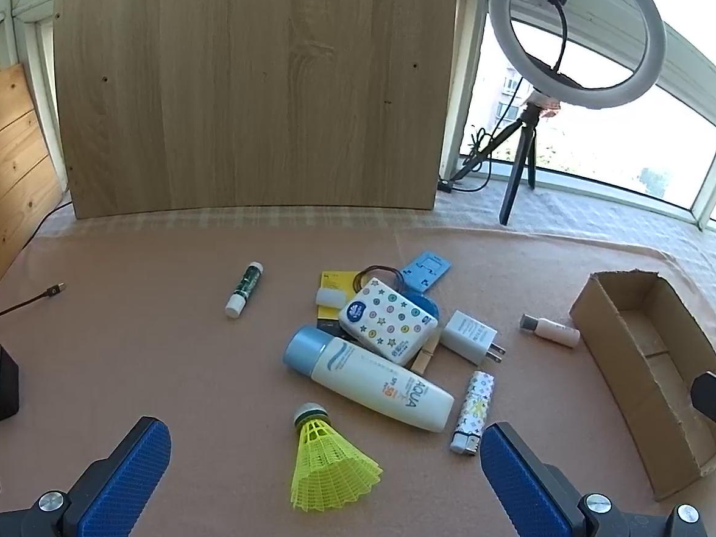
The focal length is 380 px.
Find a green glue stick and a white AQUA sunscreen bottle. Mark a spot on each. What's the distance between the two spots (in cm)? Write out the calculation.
Green glue stick: at (255, 270), depth: about 39.3 cm
White AQUA sunscreen bottle: at (336, 363), depth: about 29.9 cm
Difference across the image: about 11.9 cm
Depth difference = 39.3 - 29.9 = 9.4 cm
Straight-line distance = sqrt(difference across the image^2 + depth difference^2) = sqrt(11.9^2 + 9.4^2) = 15.2 cm
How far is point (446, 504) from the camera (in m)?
0.244
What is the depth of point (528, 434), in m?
0.283
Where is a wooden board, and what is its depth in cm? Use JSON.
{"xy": [268, 63], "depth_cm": 39.1}
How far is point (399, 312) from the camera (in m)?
0.327
